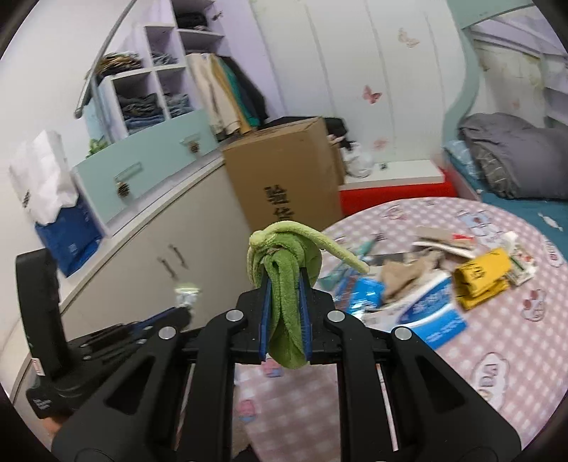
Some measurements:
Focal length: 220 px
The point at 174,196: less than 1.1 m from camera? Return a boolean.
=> True
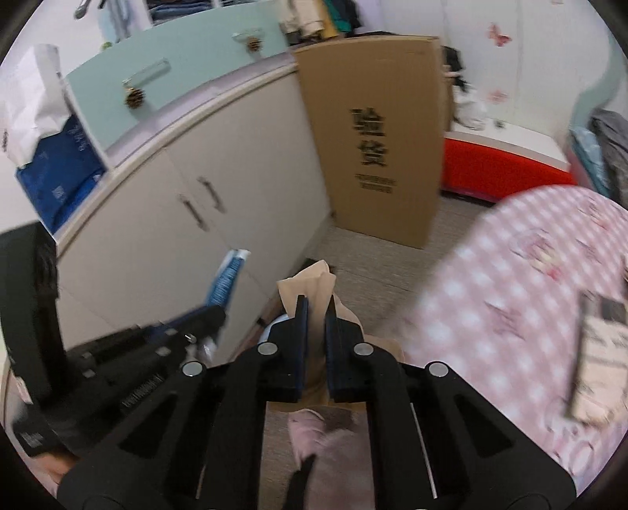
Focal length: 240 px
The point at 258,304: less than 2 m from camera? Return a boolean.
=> True
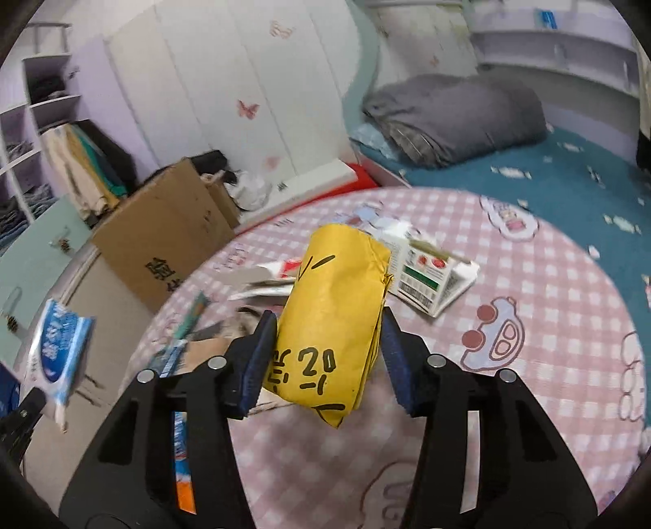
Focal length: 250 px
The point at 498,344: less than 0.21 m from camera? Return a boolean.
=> True
